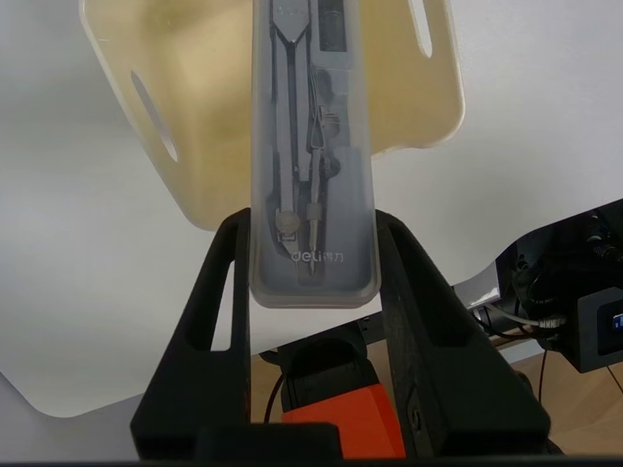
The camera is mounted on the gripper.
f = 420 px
[request] Ranking the case near 311,130 and the surface at 561,424 by distance from the camera, which comes out farther?
[A] the surface at 561,424
[B] the case near 311,130
[reply] A
[request] Length of the straight line joining the case near 311,130 and the surface at 382,174?
[A] 9.7 centimeters
[B] 13.9 centimeters
[C] 6.8 centimeters
[D] 19.9 centimeters
[reply] D
[request] Report the depth value at the surface at 389,185.
[A] 19.6 centimeters
[B] 50.6 centimeters
[C] 31.5 centimeters
[reply] C
[request] Given 20 centimeters, is the surface at 137,201 nearer the camera than that?
[A] Yes
[B] No
[reply] B
[request] Let me know the depth of the surface at 484,156.
[A] 31.4 centimeters
[B] 58.4 centimeters
[reply] A
[request] From the camera's point of view, is the surface at 65,180 more than 20 centimeters away?
[A] No
[B] Yes
[reply] B
[request] What's the depth to the surface at 605,88?
[A] 60.2 centimeters
[B] 30.2 centimeters
[C] 15.2 centimeters
[reply] B
[request] In this picture, how far from the camera is the surface at 382,174?
[A] 74.6 centimeters
[B] 48.2 centimeters
[C] 115.5 centimeters
[D] 31.1 centimeters
[reply] D
